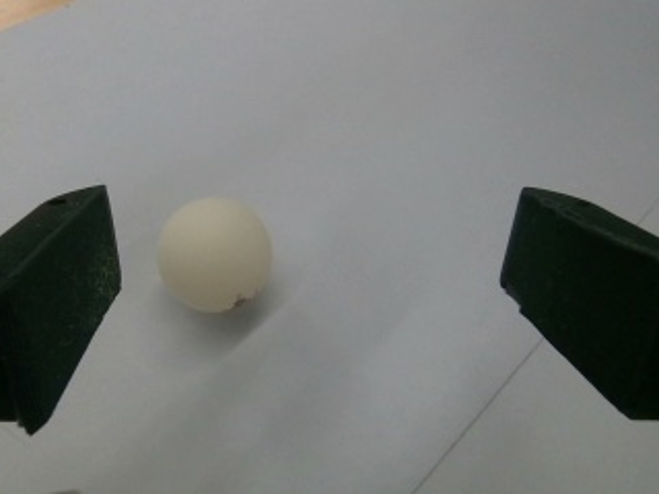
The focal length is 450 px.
Question: From this vantage point, how far off is the smooth cream-white ball at (213, 243)? Use inches. Digits only.
Answer: 5.6

Question: How much jaw opening does the smooth cream-white ball at (213, 243) require? Use inches. Digits only.
Answer: 1.4

